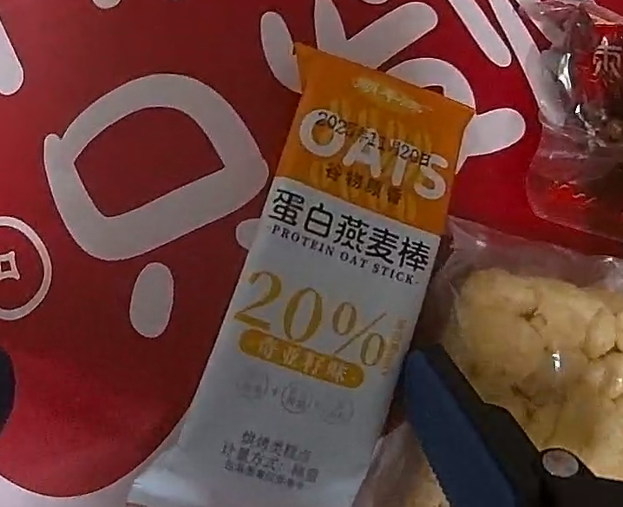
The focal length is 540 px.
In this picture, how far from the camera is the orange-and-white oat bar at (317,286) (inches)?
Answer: It's 4.7 inches away.
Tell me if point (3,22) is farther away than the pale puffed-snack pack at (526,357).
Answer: yes
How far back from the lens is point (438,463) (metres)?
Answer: Roughly 0.100 metres from the viewpoint.
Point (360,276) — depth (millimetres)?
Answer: I'd estimate 122 millimetres.
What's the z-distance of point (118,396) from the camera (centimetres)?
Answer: Approximately 12.9 centimetres.
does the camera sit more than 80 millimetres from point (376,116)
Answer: yes
